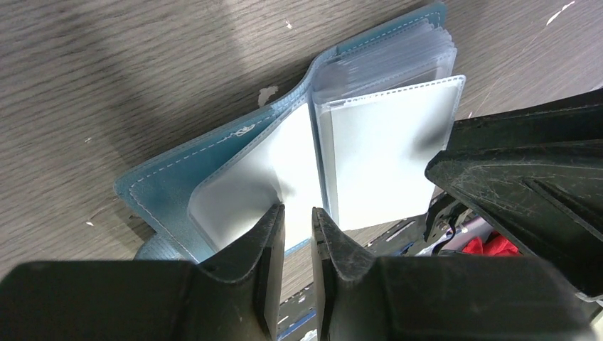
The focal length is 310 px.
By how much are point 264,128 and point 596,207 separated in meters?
0.126

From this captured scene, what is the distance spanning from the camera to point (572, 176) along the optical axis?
0.108m

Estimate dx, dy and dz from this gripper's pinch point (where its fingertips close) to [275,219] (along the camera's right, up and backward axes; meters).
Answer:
(-0.007, 0.000, 0.032)

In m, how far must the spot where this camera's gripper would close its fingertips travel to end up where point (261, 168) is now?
0.037

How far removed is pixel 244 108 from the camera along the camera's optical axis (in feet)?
0.397

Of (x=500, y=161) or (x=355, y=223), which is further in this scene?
(x=355, y=223)

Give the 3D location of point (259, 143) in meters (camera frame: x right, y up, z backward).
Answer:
(-0.015, 0.011, -0.112)

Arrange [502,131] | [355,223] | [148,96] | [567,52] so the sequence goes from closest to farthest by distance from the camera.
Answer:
[148,96]
[502,131]
[355,223]
[567,52]

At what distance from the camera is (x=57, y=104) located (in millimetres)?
86

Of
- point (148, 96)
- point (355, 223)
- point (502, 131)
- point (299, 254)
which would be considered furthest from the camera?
point (299, 254)

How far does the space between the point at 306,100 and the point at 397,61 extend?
0.041 metres

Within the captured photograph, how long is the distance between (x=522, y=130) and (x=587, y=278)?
0.064m

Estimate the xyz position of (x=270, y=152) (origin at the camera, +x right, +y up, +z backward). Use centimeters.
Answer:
(-1.2, 0.8, -11.8)

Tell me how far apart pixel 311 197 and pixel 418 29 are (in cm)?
8.9

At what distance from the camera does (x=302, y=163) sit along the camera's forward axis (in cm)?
13.3

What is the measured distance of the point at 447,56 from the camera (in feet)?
0.402

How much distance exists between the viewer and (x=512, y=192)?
0.122 metres

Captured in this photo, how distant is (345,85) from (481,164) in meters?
0.062

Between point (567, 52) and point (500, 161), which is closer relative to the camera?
point (500, 161)

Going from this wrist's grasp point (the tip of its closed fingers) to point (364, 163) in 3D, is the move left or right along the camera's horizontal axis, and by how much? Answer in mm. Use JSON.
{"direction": "right", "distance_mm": 31}

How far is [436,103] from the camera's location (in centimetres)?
12.0

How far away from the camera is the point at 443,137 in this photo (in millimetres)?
137

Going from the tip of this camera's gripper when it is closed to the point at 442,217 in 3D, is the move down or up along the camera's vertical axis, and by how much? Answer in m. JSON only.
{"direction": "down", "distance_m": 0.030}

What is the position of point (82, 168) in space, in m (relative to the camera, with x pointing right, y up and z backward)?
(-0.072, 0.001, -0.100)

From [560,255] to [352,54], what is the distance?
0.395ft

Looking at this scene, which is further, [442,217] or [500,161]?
[442,217]

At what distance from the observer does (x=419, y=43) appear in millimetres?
126
